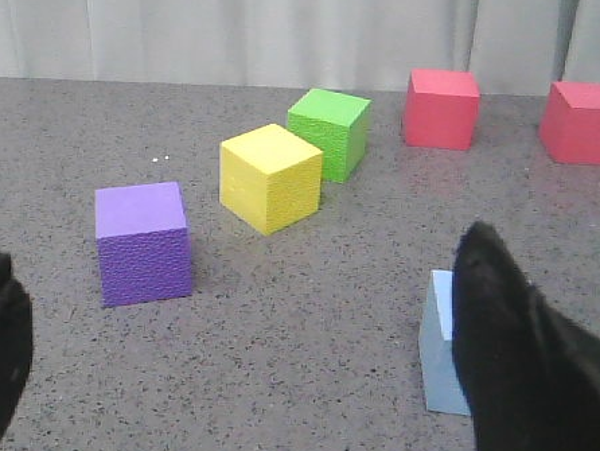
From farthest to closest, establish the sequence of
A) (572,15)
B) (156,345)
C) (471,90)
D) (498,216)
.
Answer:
(572,15), (471,90), (498,216), (156,345)

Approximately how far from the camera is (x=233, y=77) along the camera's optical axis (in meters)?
0.772

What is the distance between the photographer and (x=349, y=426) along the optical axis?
1.300ft

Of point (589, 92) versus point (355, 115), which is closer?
point (355, 115)

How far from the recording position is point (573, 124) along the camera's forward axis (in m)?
0.634

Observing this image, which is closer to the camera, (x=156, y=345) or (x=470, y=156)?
(x=156, y=345)

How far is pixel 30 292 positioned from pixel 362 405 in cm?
24.3

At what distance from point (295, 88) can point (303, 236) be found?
0.974ft

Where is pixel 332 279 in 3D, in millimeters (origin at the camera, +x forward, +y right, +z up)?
(499, 24, -39)

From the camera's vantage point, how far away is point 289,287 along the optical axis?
1.604ft

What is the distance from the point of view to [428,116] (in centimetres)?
65.1

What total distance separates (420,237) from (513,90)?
325 mm

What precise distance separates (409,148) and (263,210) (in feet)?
0.690

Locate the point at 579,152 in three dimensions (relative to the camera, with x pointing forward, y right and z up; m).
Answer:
(0.652, 0.267, 0.071)

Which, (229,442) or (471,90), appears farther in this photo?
(471,90)

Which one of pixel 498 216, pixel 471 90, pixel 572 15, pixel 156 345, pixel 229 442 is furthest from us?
pixel 572 15

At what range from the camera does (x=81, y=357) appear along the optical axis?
424 millimetres

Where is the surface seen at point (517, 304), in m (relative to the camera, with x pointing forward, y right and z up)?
(0.091, 0.028, -0.010)

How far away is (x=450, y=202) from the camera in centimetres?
59.3

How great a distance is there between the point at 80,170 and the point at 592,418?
583 millimetres

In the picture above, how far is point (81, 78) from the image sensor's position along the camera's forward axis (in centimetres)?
76.9

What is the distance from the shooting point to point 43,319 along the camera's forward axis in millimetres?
447

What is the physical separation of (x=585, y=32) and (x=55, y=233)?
598 mm
